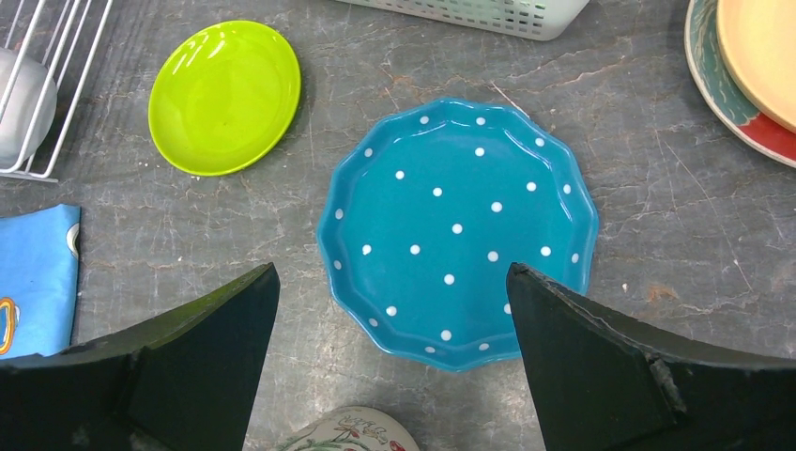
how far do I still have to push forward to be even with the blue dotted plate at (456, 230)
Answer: ~0.107m
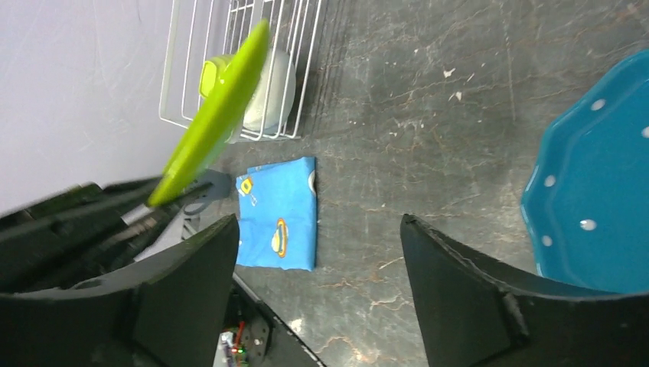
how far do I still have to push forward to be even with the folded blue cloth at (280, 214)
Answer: ~0.180m
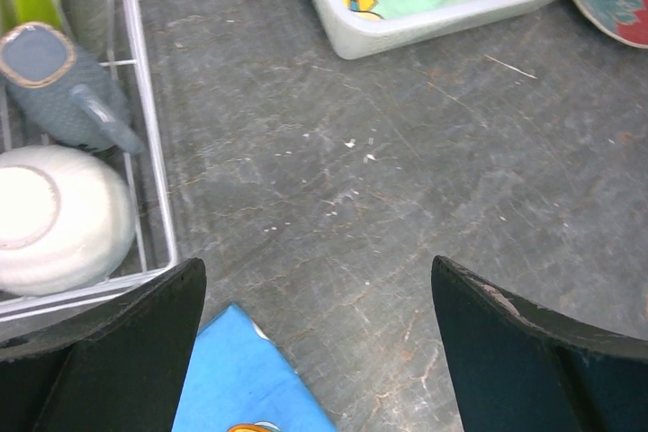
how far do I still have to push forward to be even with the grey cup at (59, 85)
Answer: ~0.145m
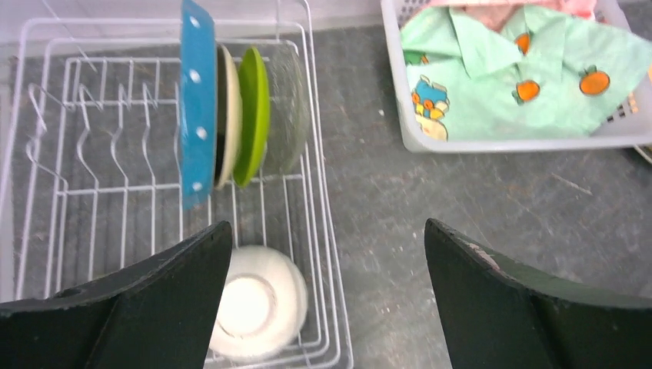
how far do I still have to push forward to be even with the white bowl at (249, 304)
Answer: ~0.027m
